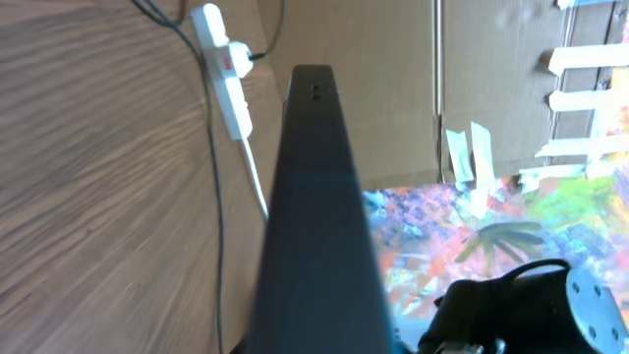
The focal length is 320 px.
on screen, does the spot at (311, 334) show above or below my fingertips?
below
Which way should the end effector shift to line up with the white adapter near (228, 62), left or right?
left
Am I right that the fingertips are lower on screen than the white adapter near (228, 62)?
yes
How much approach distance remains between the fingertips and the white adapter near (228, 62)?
42.5 cm
